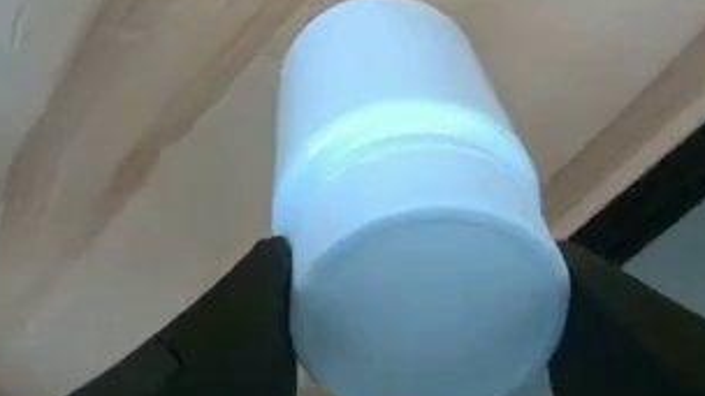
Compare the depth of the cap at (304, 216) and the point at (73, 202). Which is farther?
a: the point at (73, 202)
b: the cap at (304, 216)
a
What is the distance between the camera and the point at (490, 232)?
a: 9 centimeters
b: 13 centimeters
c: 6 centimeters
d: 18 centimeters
a
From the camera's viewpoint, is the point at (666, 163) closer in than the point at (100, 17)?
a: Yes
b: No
b
